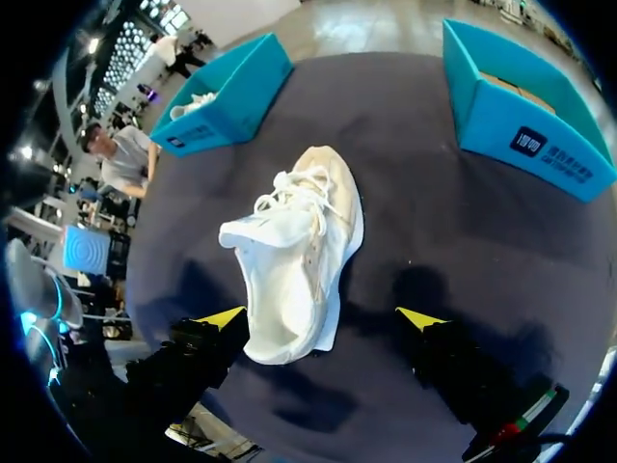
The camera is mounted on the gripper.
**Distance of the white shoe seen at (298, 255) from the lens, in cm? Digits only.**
16.9

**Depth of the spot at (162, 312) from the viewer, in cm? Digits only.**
39.9

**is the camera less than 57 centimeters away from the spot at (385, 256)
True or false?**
True

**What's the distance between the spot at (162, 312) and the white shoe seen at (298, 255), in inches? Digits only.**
20.1

